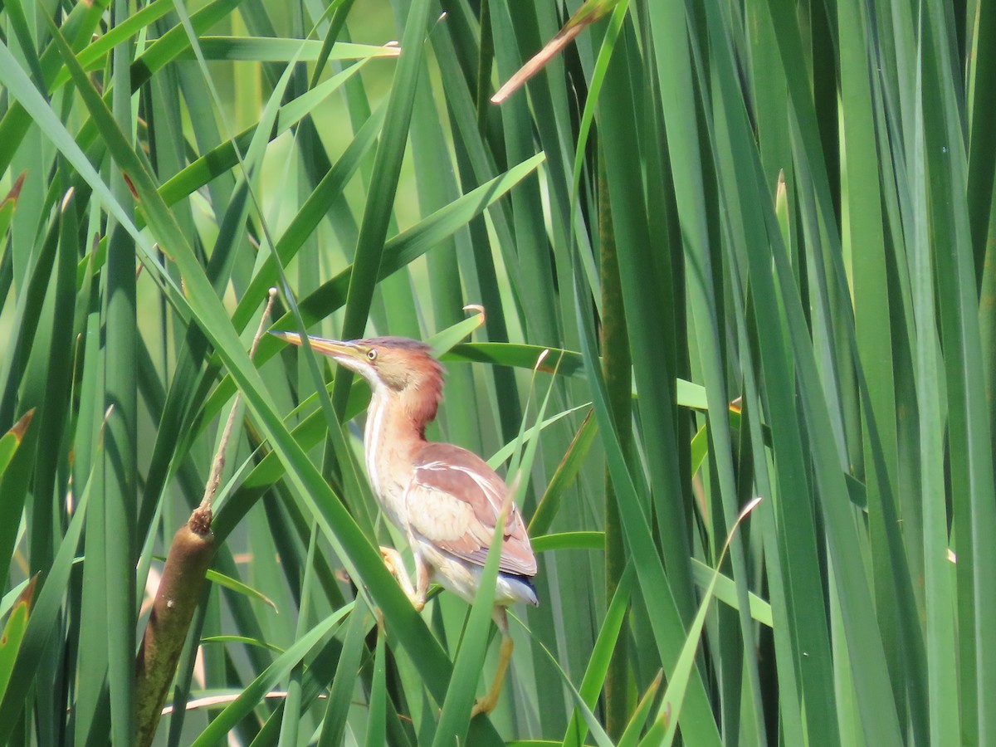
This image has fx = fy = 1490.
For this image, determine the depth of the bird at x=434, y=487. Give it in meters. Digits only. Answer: 0.759
